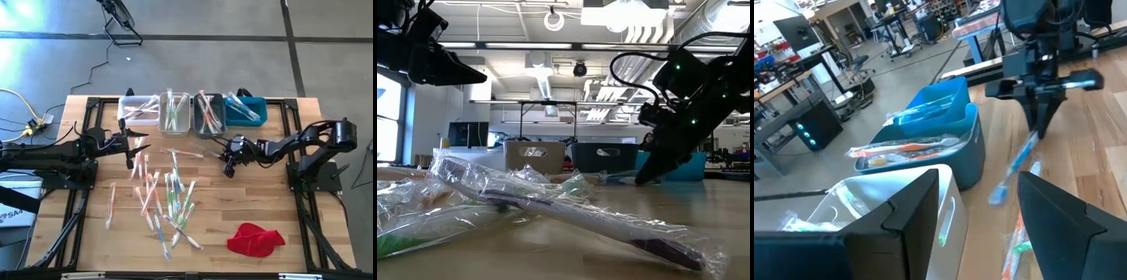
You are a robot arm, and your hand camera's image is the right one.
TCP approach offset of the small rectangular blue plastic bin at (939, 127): 35.5 cm
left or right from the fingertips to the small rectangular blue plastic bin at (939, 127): Left
